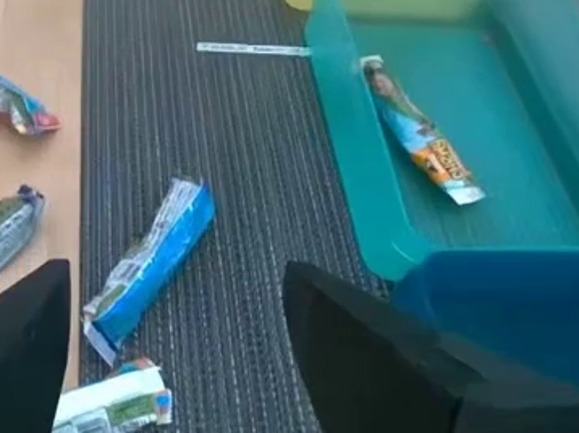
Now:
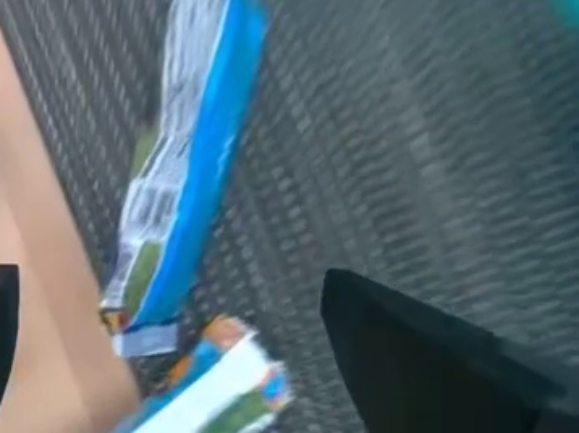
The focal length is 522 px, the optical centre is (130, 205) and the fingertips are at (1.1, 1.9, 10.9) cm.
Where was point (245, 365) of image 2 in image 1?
[149, 380]
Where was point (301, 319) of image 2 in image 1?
[190, 378]
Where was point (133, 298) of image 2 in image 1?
[103, 306]
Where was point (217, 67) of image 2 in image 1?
[181, 219]
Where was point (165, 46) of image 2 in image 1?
[162, 205]
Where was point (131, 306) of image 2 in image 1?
[101, 309]
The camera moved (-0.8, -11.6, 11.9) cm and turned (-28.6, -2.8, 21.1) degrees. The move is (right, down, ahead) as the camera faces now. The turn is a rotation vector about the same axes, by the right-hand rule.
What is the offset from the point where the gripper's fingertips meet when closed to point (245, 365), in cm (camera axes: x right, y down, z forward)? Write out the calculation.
Same point in image 1: (149, 380)
Lens distortion: small
With the camera's turn undone = (149, 380) rotated by (28.6, 2.8, -21.1) degrees = (186, 95)
Shift in y = 95 − 365 = -270 px
Pixels from centre = 95 − 205 = -110 px
Depth = (focal length × move down − pixels from centre × move ahead) / shift = (522 × (-11.6) − (-110) × 11.9) / (-270) = (-6055.2 − (-1309)) / (-270) = -4746.2 / (-270) = 17.6 cm
Right of the camera = (x − centre x) × depth / focal length = (245 − 130) × 17.6 / 522 = 3.9 cm
Down from the camera = (y − centre y) × depth / focal length = (365 − 205) × 17.6 / 522 = 5.4 cm
From the fingertips = (right, down, depth) − fingertips = (3.9, 5.4, 17.6) − (1.1, 1.9, 10.9) = (2.8, 3.5, 6.7) cm
Would closing now pinch that exact spot? no
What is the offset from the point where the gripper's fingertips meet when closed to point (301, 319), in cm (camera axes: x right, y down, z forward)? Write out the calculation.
Same point in image 1: (190, 378)
Lens distortion: small
With the camera's turn undone = (190, 378) rotated by (28.6, 2.8, -21.1) degrees = (224, 79)
Shift in y = 79 − 319 = -240 px
Pixels from centre = 79 − 205 = -126 px
Depth = (focal length × move down − pixels from centre × move ahead) / shift = (522 × (-11.6) − (-126) × 11.9) / (-240) = (-6055.2 − (-1499.4)) / (-240) = -4555.8 / (-240) = 19.0 cm
Right of the camera = (x − centre x) × depth / focal length = (301 − 130) × 19.0 / 522 = 6.2 cm
Down from the camera = (y − centre y) × depth / focal length = (319 − 205) × 19.0 / 522 = 4.1 cm
From the fingertips = (right, down, depth) − fingertips = (6.2, 4.1, 19.0) − (1.1, 1.9, 10.9) = (5.1, 2.2, 8.1) cm
Would closing now pinch that exact spot? no
